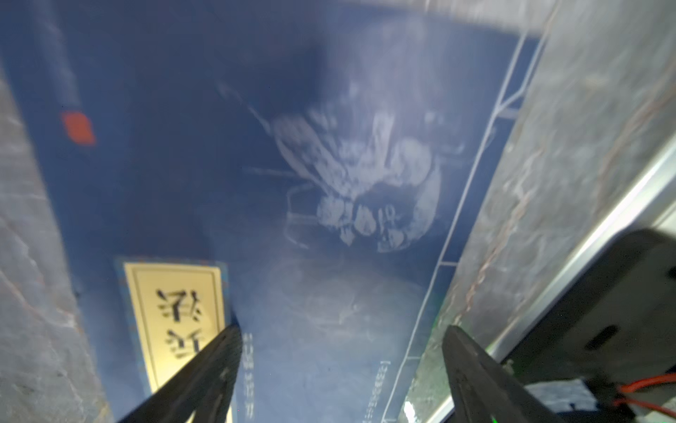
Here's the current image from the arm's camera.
Input: sideways offset the yellow label at x=177, y=293 vs gripper
A: left by 2.8 in
B: right by 2.8 in
Output: A
Input: Depth of the yellow label at x=177, y=293 from the viewer?
A: 2.4 in
B: 4.0 in
Output: B
Input: How far is the yellow label at x=177, y=293 displaced vertically from the end effector's aim, in the end effector frame, in inches?
Output: Up by 0.4 in.
